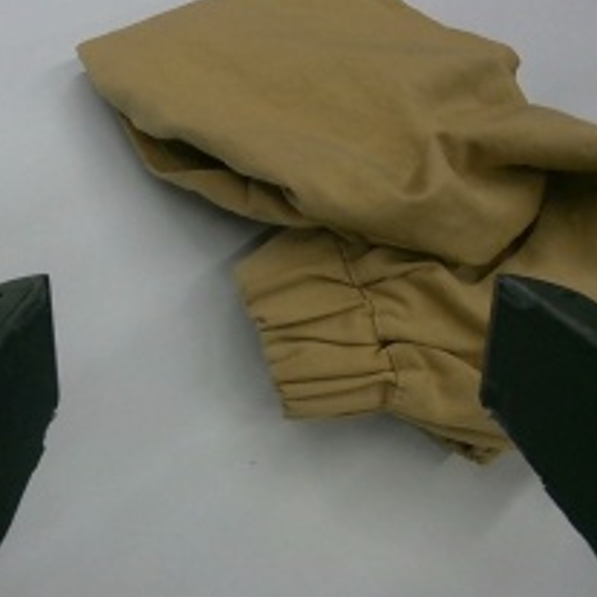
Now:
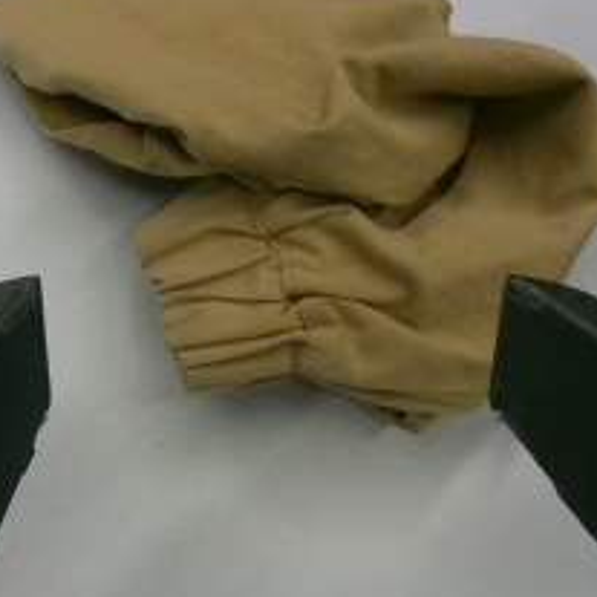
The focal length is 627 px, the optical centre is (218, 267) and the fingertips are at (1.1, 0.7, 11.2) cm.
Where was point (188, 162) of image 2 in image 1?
[292, 215]
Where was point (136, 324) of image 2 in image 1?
[231, 352]
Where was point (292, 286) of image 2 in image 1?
[384, 333]
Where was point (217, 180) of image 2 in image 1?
[316, 230]
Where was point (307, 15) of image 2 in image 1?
[391, 72]
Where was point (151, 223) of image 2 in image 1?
[252, 263]
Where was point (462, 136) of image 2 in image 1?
[537, 201]
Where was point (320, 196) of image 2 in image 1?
[410, 253]
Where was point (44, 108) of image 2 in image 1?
[151, 149]
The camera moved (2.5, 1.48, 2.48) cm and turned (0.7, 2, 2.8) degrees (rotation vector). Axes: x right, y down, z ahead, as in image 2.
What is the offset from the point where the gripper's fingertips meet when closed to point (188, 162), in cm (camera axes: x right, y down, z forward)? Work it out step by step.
In image 1: (292, 215)
Lens distortion: small
Without the rotation = (292, 215) rotated by (-0.7, -2, -2.8) degrees = (267, 220)
Disparity in x = 267 - 188 = 79 px
Pixels from centre = 267 - 218 = 49 px
Depth = (focal length × move right - pixels from centre × move ahead) / disparity = (627 × 2.5 - 49 × 2.48) / 79 = (1567.5 - 121.52) / 79 = 1445.98 / 79 = 18.3 cm
Right of the camera = (x - centre x) × depth / focal length = (188 - 218) × 18.3 / 627 = -0.9 cm
Down from the camera = (y - centre y) × depth / focal length = (162 - 267) × 18.3 / 627 = -3.1 cm
From the fingertips = (right, down, depth) - fingertips = (-0.9, -3.1, 18.3) - (1.1, 0.7, 11.2) = (-2.0, -3.8, 7.1) cm
Between the fingers? no
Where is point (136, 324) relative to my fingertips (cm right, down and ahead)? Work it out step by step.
In image 1: (231, 352)
Lens distortion: small
Without the rotation = (231, 352) rotated by (-0.7, -2, -2.8) degrees = (213, 360)
Disparity in x = 213 - 136 = 77 px
Pixels from centre = 213 - 218 = -5 px
Depth = (focal length × move right - pixels from centre × move ahead) / disparity = (627 × 2.5 - (-5) × 2.48) / 77 = (1567.5 - (-12.4)) / 77 = 1579.9 / 77 = 20.5 cm
Right of the camera = (x - centre x) × depth / focal length = (136 - 218) × 20.5 / 627 = -2.7 cm
Down from the camera = (y - centre y) × depth / focal length = (324 - 267) × 20.5 / 627 = 1.9 cm
From the fingertips = (right, down, depth) - fingertips = (-2.7, 1.9, 20.5) - (1.1, 0.7, 11.2) = (-3.8, 1.2, 9.3) cm
Between the fingers? no
